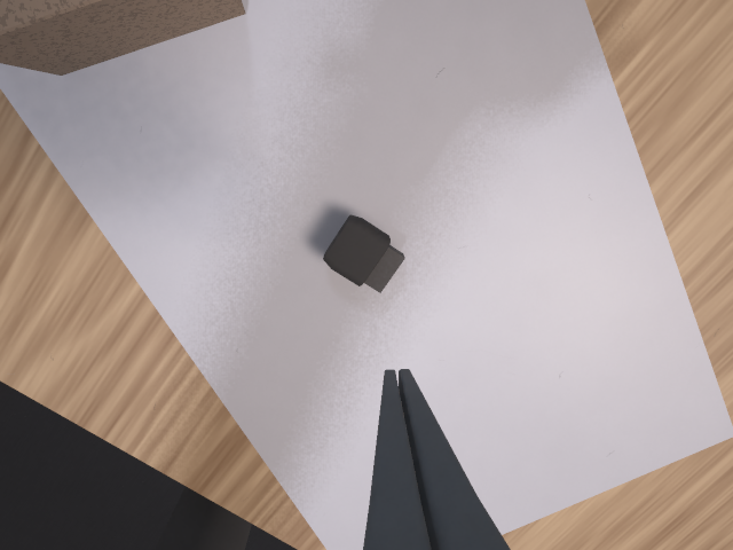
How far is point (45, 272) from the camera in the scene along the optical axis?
0.244 m

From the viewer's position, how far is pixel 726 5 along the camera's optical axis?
21.4 cm

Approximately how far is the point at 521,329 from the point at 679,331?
89mm

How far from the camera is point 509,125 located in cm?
22.7

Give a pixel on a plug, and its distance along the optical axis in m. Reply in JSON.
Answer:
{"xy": [363, 254], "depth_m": 0.224}

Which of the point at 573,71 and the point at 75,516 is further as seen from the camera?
the point at 75,516

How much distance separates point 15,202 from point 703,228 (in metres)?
0.352

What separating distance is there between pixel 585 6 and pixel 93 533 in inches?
59.71

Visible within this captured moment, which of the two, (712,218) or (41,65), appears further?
(712,218)

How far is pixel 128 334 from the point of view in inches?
10.02

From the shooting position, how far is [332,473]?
0.282m

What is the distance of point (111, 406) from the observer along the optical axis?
0.267m

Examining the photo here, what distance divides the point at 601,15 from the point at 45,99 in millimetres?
262

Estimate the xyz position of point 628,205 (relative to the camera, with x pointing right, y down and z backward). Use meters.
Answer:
(0.134, -0.036, -0.239)

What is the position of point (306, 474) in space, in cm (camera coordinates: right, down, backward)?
(-3.6, 12.1, -28.2)

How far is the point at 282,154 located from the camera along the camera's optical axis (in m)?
0.229

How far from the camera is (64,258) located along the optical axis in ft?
0.794

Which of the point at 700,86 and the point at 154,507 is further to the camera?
the point at 154,507
